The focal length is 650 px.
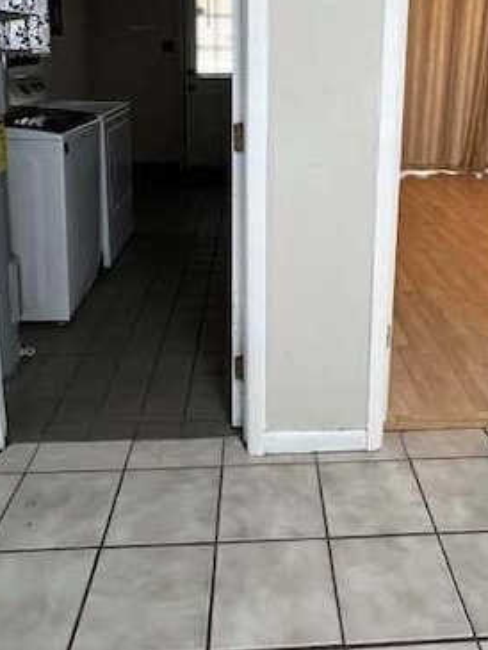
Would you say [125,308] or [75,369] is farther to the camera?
[125,308]

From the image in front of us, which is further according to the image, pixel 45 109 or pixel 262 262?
pixel 45 109

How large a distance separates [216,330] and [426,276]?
132 centimetres

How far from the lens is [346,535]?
189 centimetres

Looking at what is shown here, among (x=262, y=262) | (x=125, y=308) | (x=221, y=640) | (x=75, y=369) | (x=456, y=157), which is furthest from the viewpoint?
(x=456, y=157)

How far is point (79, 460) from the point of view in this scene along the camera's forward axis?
7.24 feet

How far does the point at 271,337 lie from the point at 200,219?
2798mm

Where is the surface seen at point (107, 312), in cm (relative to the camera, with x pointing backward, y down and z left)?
(-320, -9, 64)

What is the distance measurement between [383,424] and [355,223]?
28.2 inches

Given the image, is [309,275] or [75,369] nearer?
[309,275]

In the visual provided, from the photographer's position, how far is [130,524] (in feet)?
6.43

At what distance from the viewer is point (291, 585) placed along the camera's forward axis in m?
1.75

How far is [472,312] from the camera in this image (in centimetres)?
314

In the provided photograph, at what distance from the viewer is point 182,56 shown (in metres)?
5.99

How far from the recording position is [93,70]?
235 inches

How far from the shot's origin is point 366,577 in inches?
69.3

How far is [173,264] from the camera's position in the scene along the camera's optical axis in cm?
383

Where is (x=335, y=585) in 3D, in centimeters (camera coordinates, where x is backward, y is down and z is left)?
(-175, 60, -23)

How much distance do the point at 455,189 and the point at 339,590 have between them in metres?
4.35

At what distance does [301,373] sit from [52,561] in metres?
0.83

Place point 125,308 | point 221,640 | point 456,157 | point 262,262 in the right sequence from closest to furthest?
point 221,640, point 262,262, point 125,308, point 456,157

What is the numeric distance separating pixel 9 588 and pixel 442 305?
87.5 inches

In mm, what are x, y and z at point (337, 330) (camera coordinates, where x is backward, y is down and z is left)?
(-2070, 0, -297)
